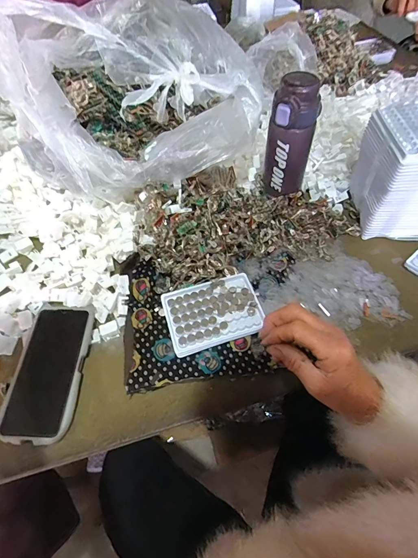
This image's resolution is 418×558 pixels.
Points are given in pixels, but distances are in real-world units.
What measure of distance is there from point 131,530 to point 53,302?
0.378m

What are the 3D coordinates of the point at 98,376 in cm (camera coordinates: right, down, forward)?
(-14.3, 12.6, 40.8)

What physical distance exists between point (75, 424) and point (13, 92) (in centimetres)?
43.8

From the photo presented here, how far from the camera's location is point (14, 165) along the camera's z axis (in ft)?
1.890

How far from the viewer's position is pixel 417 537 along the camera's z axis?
226 millimetres

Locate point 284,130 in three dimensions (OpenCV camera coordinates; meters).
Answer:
(0.112, -0.220, 0.467)

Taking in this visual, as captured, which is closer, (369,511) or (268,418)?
(369,511)

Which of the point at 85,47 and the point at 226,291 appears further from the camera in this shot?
the point at 85,47

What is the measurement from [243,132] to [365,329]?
0.335m

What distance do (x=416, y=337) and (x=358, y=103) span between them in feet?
1.692

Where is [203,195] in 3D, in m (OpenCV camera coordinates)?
(-0.010, -0.135, 0.512)

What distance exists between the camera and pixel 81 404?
1.285 ft

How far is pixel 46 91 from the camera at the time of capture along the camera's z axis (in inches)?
18.55

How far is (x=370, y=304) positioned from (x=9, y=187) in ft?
2.086

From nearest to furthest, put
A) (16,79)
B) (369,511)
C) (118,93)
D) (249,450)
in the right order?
(369,511) < (16,79) < (118,93) < (249,450)

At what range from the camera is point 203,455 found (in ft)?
3.173

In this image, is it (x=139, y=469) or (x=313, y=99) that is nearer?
(x=313, y=99)

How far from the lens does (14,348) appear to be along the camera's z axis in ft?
1.423

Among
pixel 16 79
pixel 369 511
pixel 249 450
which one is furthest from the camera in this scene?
pixel 249 450

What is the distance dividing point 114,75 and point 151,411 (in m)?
0.508

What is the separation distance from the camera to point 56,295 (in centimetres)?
46.7

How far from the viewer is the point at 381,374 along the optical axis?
0.326 metres

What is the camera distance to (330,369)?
292mm
